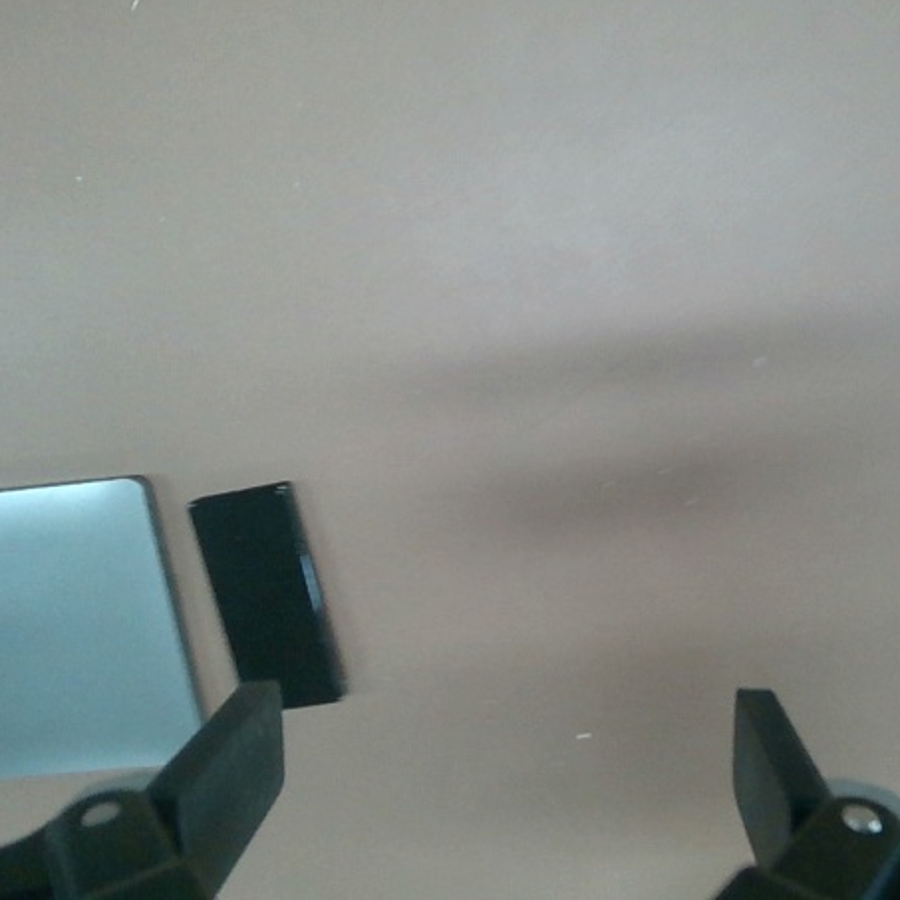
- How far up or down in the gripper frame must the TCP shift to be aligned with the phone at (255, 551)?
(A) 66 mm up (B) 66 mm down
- B
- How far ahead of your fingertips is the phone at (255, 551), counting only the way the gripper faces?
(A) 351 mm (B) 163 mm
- A
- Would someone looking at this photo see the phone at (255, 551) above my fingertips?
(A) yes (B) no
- A
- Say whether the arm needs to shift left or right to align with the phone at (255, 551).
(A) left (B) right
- A
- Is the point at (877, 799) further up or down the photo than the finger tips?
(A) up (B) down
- B
